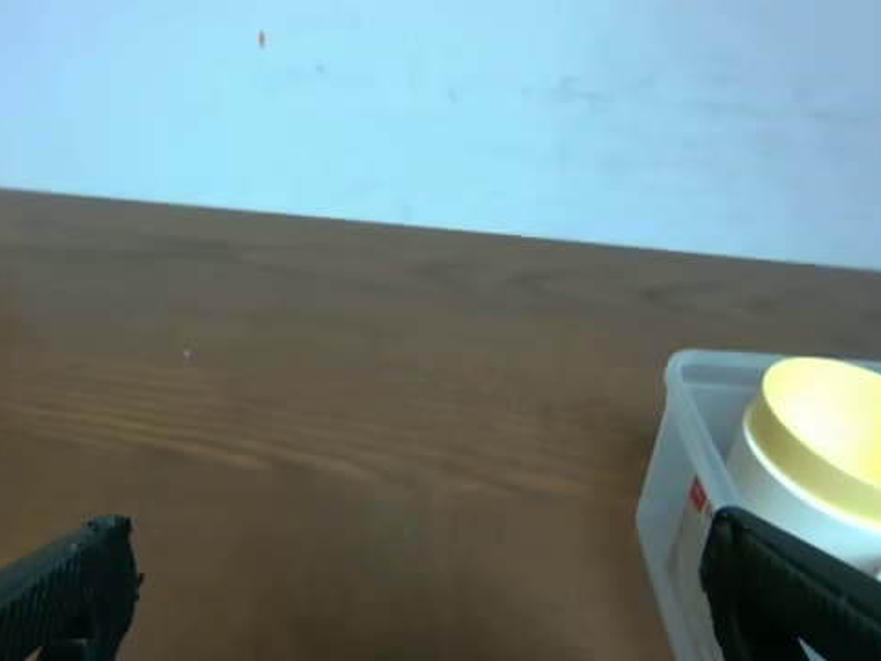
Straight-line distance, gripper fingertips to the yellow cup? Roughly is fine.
23 centimetres
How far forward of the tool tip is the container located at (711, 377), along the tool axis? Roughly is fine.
16 centimetres
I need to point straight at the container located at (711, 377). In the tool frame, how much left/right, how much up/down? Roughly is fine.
Right: 14 centimetres and down: 6 centimetres
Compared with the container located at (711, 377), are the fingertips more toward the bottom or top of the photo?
Bottom
